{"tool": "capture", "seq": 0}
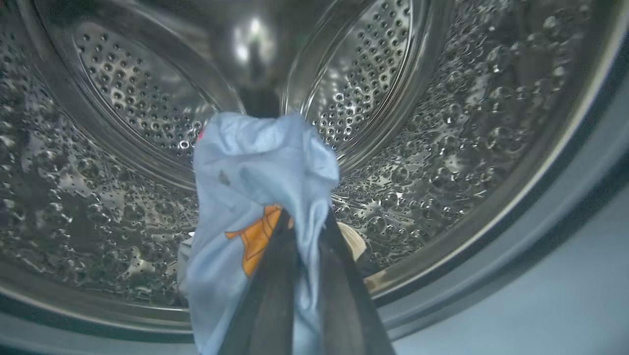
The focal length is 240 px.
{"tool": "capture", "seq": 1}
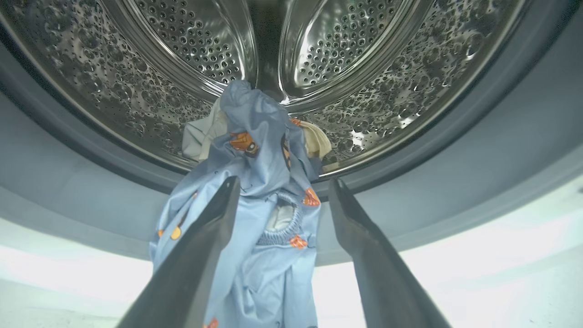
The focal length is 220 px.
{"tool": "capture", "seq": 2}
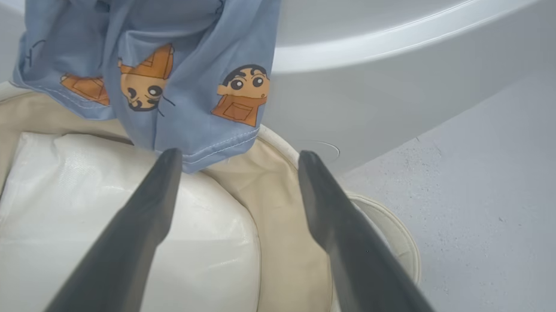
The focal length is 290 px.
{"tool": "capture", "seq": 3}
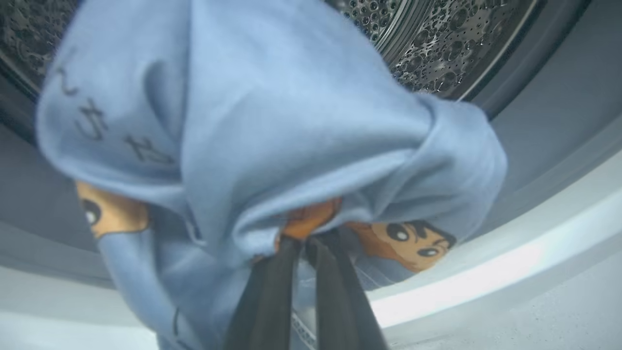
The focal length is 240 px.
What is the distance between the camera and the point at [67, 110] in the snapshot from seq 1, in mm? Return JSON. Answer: {"answer_mm": 183}
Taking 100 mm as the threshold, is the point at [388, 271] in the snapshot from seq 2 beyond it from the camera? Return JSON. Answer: {"answer": false}
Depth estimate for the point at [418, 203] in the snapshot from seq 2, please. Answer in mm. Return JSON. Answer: {"answer_mm": 605}
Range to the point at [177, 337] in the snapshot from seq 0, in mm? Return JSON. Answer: {"answer_mm": 180}
